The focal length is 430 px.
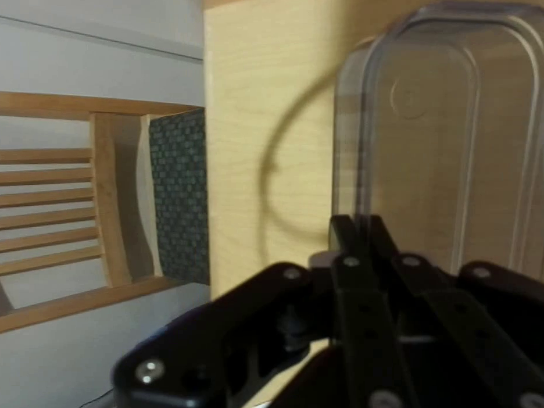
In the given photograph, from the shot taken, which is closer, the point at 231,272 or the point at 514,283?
the point at 514,283

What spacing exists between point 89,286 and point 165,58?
648 mm

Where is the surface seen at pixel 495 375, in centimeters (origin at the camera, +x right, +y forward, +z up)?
(4.0, 7.5, -3.1)

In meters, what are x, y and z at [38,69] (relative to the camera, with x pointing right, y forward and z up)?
(-0.506, 0.942, 0.292)

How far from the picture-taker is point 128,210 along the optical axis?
1090mm

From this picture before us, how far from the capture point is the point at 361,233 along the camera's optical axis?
15.6cm

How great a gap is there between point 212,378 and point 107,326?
3.792 ft

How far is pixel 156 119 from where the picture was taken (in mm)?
1022

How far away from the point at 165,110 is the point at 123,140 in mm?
127

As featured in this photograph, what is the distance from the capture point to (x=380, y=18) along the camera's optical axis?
0.331 meters

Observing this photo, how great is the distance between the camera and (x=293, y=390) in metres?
0.084

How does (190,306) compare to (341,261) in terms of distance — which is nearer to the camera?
(341,261)

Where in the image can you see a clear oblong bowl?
[430,140]

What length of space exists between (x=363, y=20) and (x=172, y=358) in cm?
32.3

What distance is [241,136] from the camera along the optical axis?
1.414 feet

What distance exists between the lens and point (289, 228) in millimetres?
407

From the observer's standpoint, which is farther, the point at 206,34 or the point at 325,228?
the point at 206,34

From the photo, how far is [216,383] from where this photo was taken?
86 millimetres
